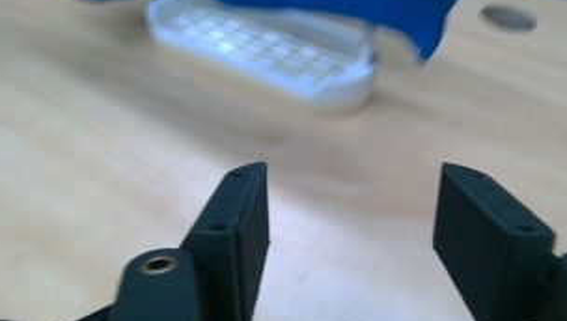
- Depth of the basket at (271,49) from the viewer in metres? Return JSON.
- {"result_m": 0.278}
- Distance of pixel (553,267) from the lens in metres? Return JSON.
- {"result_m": 0.066}
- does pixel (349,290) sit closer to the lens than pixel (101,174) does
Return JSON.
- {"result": true}
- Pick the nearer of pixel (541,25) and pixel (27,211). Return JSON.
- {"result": "pixel (27,211)"}
